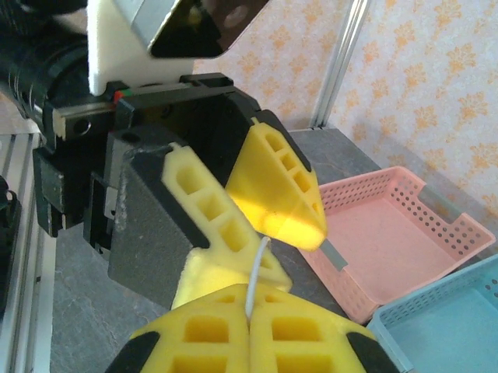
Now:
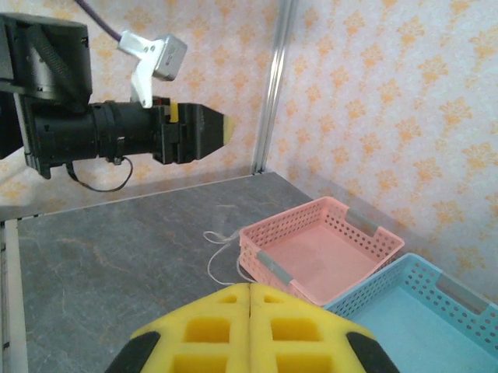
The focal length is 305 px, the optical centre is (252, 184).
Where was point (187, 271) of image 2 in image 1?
hidden
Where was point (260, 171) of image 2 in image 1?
[320, 126]
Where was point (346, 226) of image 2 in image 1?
[418, 205]
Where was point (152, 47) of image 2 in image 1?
moved
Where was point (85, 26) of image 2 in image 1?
moved
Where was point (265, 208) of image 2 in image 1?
[322, 170]
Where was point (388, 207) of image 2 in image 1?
[479, 191]
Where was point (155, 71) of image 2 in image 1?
moved
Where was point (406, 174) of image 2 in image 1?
out of view
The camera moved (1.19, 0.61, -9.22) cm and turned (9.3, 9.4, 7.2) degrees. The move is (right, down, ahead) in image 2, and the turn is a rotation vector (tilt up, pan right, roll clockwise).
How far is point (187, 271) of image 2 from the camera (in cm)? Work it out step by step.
In image 1: hidden, so can't triangulate
Depth by eye ≈ 57.9 cm
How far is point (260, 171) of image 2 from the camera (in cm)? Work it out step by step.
In image 1: (320, 126)
Lens distortion: small
With the camera's turn undone = (320, 126) rotated by (-9.3, -9.4, -7.2) degrees = (264, 172)
Shift in x = 264 - 260 = 4 px, too small to triangulate
Depth by eye ≈ 105.9 cm
